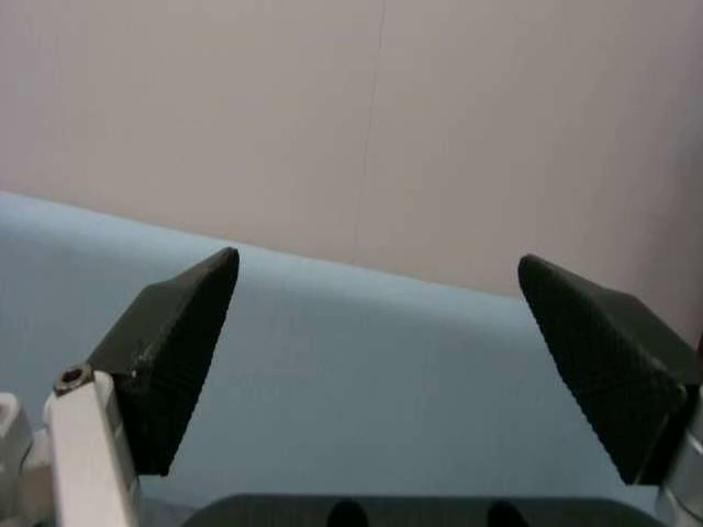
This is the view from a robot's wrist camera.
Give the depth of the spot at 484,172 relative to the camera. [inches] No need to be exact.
28 in
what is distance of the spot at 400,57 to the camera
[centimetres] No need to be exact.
68 cm
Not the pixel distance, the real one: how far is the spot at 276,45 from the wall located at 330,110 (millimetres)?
133 mm
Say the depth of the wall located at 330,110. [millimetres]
690 mm
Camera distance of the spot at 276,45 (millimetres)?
667 mm
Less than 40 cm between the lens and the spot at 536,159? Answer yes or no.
no
